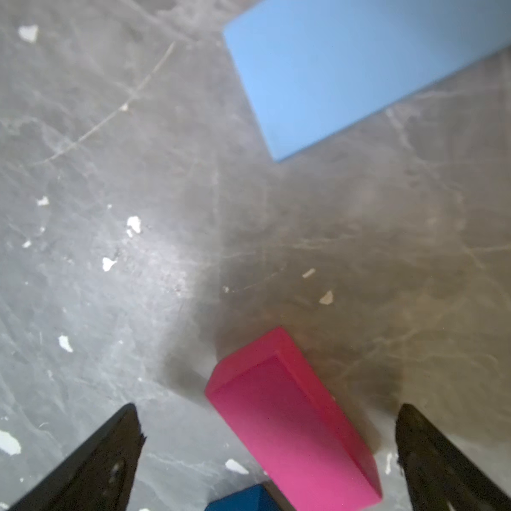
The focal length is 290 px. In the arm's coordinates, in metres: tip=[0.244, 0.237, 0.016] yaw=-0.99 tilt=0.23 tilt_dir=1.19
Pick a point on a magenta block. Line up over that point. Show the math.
Magenta block: pixel (265, 391)
Where the gripper would land: (256, 418)
Gap right in the picture ≈ 0.004 m
Gap up in the picture ≈ 0.014 m
Picture right, in the arm's axes = (cos(yaw), sin(yaw)) = (cos(-0.99), sin(-0.99)) = (0.549, -0.836)
Picture up, in the arm's axes = (-sin(yaw), cos(yaw)) = (0.836, 0.549)
Move = gap right * picture right + gap up * picture up = 0.004 * (0.549, -0.836) + 0.014 * (0.836, 0.549) = (0.014, 0.004) m
Target = tip + move = (0.244, 0.237) + (0.014, 0.004) = (0.258, 0.241) m
Length of the move = sqrt(0.014^2 + 0.004^2) = 0.015 m
Lined up before the move (within 0.02 m)? 0.015 < 0.02, so yes
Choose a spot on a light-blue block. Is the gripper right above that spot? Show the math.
Light-blue block: pixel (331, 59)
Where the gripper would land: (256, 418)
Gap right in the picture ≈ 0.016 m
Gap up in the picture ≈ 0.096 m
Picture right, in the arm's axes = (cos(yaw), sin(yaw)) = (cos(-0.99), sin(-0.99)) = (0.549, -0.836)
Picture up, in the arm's axes = (-sin(yaw), cos(yaw)) = (0.836, 0.549)
Move = gap right * picture right + gap up * picture up = 0.016 * (0.549, -0.836) + 0.096 * (0.836, 0.549) = (0.089, 0.039) m
Target = tip + move = (0.244, 0.237) + (0.089, 0.039) = (0.333, 0.276) m
Length of the move = sqrt(0.089^2 + 0.039^2) = 0.097 m
Lined up (within 0.02 m)? 0.097 >= 0.02, so no
